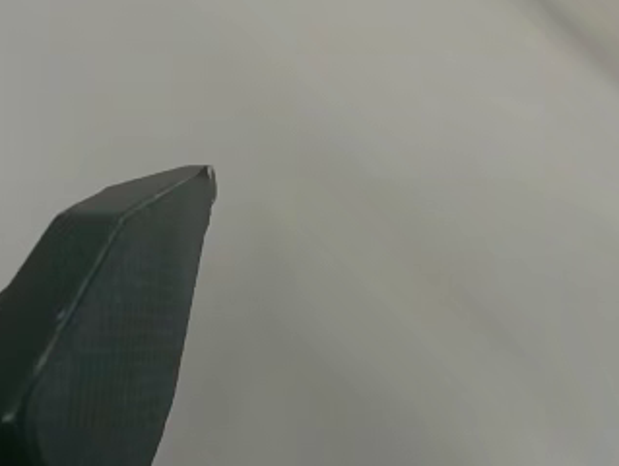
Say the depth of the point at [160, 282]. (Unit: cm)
Estimated at 8.5 centimeters.
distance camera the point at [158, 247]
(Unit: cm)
It's 8.5 centimeters away.
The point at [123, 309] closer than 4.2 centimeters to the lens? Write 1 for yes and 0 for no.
0
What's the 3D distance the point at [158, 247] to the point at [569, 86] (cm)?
Around 13.6 centimeters.
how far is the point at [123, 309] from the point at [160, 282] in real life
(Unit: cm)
About 1.0 centimeters, straight-line.
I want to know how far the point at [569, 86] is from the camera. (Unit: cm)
Maybe 18.6 centimeters.
